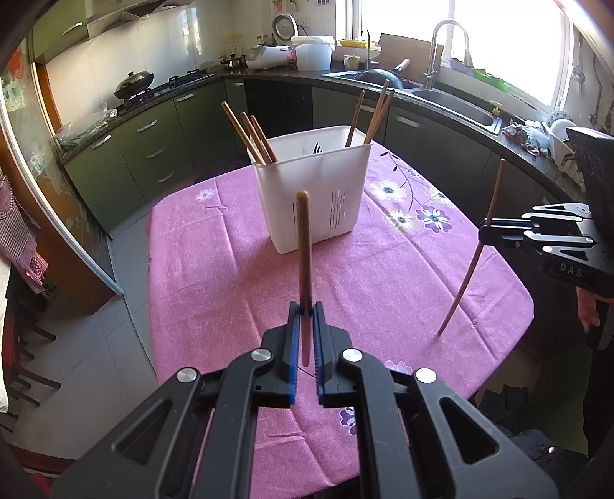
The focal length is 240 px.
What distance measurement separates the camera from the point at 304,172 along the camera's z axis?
248 millimetres

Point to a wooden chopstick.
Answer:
(304, 250)

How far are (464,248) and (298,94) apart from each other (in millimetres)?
1043

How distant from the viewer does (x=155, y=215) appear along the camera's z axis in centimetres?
43.2

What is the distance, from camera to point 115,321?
99.7 cm

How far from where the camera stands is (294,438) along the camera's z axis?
0.652 ft

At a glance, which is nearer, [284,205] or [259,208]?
[284,205]

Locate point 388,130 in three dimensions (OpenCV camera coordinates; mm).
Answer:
(325, -468, 783)

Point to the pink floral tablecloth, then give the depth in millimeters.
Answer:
(238,276), 332 millimeters

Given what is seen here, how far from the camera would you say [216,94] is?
135.1 cm

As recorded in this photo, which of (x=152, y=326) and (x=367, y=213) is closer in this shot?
(x=152, y=326)

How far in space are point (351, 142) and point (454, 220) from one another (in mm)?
265

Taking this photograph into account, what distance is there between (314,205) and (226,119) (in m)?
1.703

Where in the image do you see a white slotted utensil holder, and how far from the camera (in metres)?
(315, 192), 0.278 metres

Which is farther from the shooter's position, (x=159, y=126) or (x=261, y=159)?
(x=159, y=126)

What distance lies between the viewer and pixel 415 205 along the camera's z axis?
414 mm

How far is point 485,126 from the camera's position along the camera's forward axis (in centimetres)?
55.2

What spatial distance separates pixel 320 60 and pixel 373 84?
0.468m

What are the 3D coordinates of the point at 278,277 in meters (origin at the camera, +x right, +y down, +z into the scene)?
(-0.037, 0.035, 0.329)

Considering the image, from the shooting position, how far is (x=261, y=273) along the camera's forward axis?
334mm
